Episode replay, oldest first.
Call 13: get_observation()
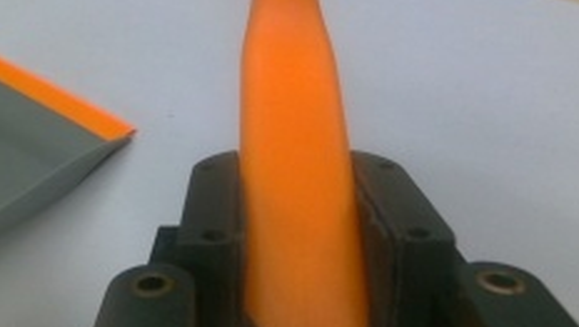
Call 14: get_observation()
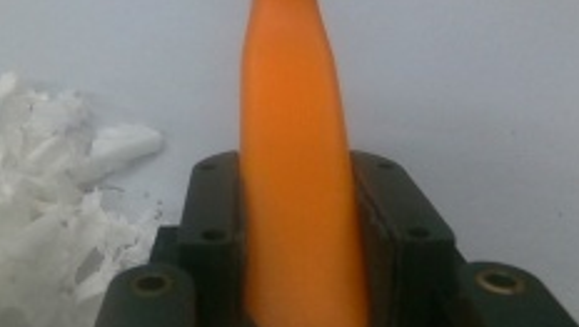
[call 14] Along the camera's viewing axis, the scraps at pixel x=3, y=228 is 0.205 m out.
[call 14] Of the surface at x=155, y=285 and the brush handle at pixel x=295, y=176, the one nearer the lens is the surface at x=155, y=285.
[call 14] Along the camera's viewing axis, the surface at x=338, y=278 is 0.089 m out.
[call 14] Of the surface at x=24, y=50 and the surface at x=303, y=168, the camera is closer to the surface at x=303, y=168.
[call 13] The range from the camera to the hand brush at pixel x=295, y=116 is 0.092 m.
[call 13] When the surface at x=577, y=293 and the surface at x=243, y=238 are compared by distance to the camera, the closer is the surface at x=243, y=238.
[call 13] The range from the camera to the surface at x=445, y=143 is 0.255 m.
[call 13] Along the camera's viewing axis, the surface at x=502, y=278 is 0.073 m out.
